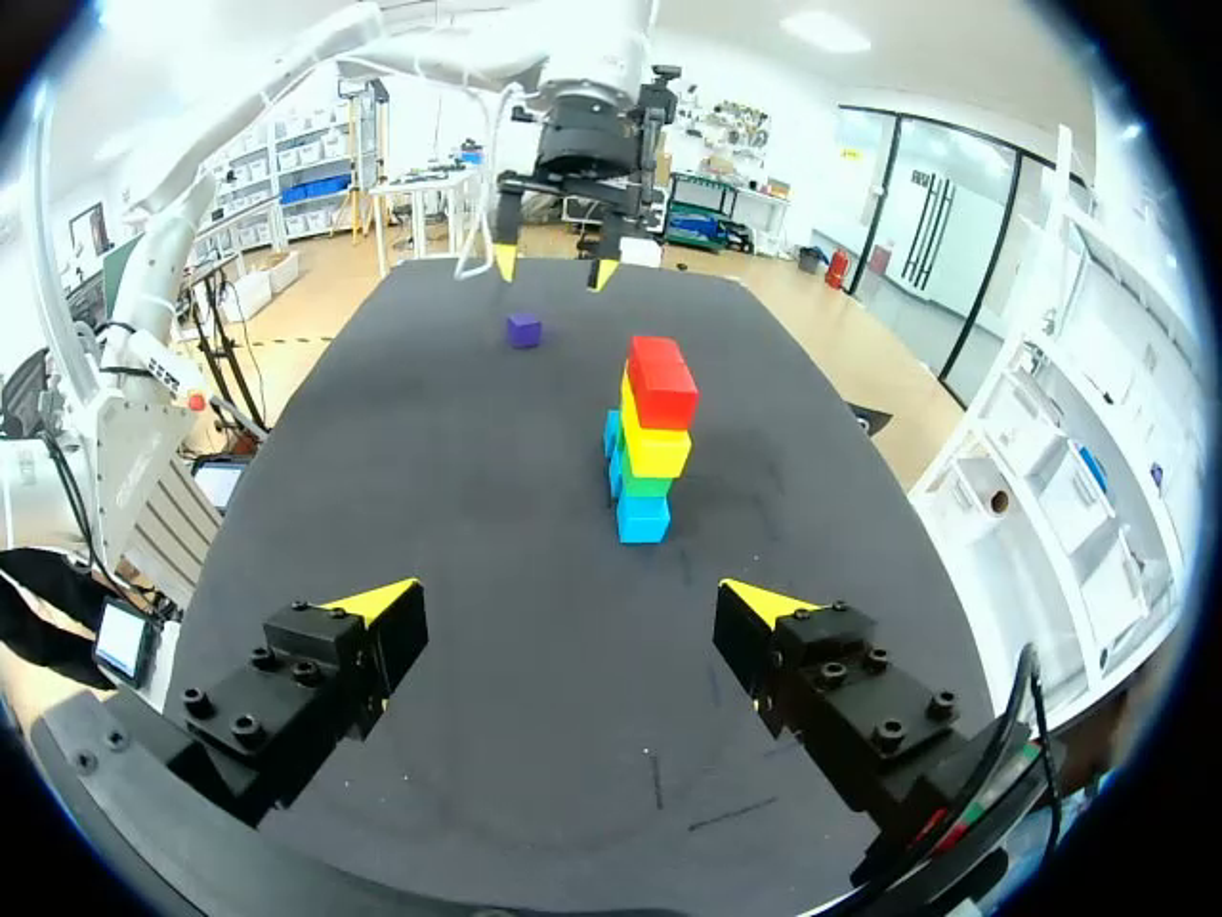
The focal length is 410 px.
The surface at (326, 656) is 172 mm above the table.
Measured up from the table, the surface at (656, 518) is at 27 mm.
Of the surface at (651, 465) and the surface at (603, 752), the surface at (651, 465) is higher.
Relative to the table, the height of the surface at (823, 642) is 181 mm.
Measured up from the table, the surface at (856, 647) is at 180 mm.
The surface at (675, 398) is 111 mm above the table.
